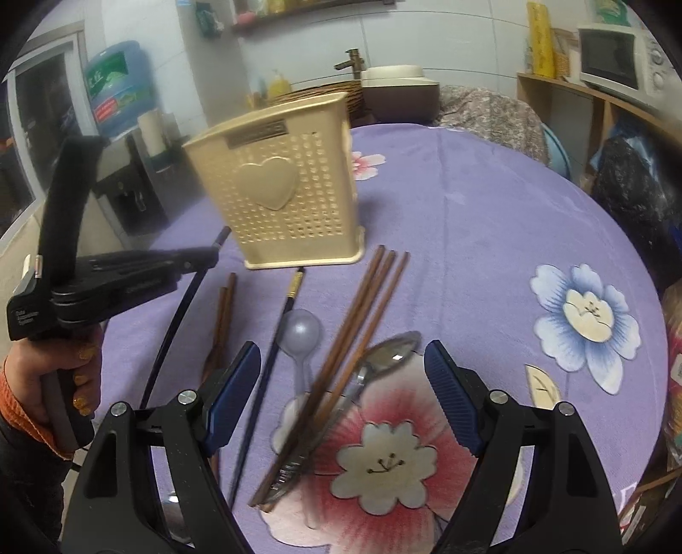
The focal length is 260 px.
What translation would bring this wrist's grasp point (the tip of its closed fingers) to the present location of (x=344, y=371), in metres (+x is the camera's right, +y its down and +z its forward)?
(0.001, 0.032, 0.048)

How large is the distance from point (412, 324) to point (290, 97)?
31.81 inches

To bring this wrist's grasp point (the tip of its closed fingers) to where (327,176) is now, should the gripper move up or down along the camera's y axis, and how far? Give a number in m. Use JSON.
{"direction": "up", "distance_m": 0.114}

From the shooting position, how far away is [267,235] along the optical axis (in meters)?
0.252

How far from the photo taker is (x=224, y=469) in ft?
0.436

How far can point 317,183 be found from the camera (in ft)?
0.664

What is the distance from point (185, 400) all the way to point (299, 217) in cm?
18.8

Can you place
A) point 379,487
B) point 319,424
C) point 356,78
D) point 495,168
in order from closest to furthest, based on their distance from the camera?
point 379,487
point 319,424
point 495,168
point 356,78

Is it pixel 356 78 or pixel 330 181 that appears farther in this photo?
pixel 356 78

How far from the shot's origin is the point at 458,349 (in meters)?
0.175

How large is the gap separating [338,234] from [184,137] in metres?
0.971

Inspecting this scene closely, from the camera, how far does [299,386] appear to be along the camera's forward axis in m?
0.177

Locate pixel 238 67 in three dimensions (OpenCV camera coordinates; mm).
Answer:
(-491, -990, 889)

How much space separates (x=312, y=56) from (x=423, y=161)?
961mm

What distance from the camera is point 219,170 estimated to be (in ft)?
0.646

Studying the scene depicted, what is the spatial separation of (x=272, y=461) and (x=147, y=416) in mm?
111

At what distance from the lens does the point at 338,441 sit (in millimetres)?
144

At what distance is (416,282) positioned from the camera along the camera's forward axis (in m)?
0.228

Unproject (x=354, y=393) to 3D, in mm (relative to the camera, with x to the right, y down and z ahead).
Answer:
(9, 81, 167)

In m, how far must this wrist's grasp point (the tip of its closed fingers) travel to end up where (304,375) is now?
0.072

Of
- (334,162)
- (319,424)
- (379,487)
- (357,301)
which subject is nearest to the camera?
(379,487)

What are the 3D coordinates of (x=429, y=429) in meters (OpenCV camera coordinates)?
(0.056, 0.098, 0.139)

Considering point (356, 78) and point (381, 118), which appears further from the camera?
point (356, 78)

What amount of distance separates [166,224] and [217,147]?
89.5 cm

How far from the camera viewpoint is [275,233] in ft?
0.813

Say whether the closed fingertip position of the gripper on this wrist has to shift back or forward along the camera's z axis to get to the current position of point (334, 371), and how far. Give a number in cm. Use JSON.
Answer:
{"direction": "forward", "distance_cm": 5.0}
